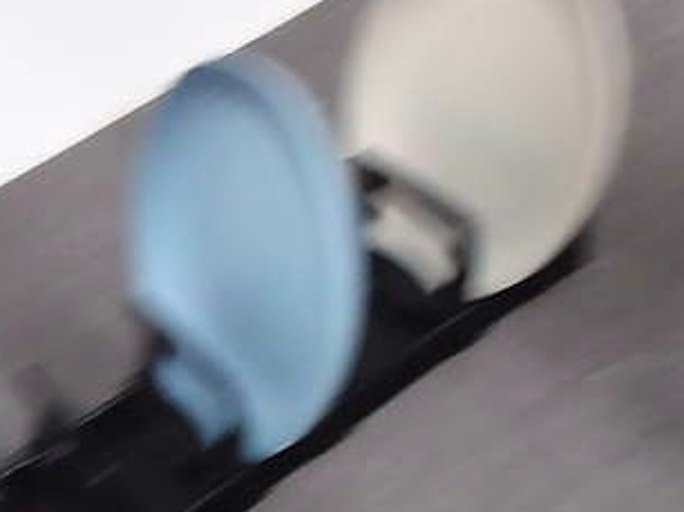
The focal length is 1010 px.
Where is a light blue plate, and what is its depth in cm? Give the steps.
Location: (244, 242)
Edges: (209, 64), (280, 449)
Size in the image = sqrt((280 - 209)**2 + (449 - 64)**2) = 391 px
Actual size ~ 19.7 cm
Distance from the camera = focal length * actual size / size in the image = 1010 * 19.7 / 391 = 50.9 cm
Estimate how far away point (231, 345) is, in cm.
56.3
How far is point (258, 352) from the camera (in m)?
0.548
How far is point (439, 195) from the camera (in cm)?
56.6
